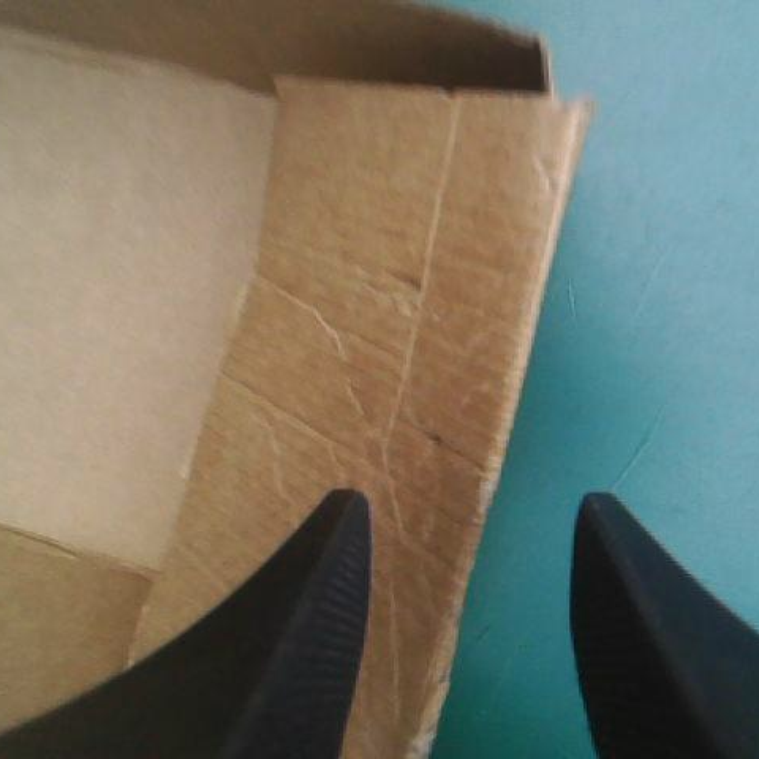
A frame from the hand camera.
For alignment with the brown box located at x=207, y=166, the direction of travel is left.
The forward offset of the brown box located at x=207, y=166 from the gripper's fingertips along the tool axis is 15.4 cm.
